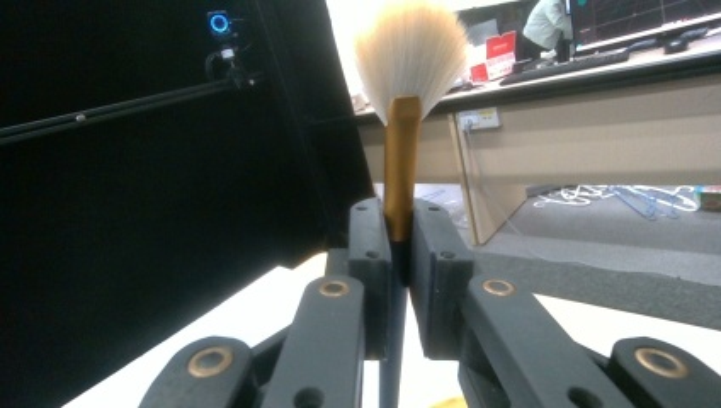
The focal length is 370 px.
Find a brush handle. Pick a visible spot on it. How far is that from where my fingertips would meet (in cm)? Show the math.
Where the fingertips would meet: at (389, 225), depth ≈ 11.2 cm
Brush handle: at (403, 109), depth ≈ 8.7 cm
Ahead = object depth - fingertip depth = 8.7 - 11.2 = -2.5 cm
Right of the fingertips ≈ 0.1 cm
Down from the fingertips ≈ -2.9 cm
Straight-line distance = sqrt(ahead^2 + right^2 + down^2) = sqrt((-2.5)^2 + 0.1^2 + (-2.9)^2) = 3.8 cm
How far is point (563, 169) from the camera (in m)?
1.42
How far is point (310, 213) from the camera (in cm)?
155.6
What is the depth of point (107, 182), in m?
1.06
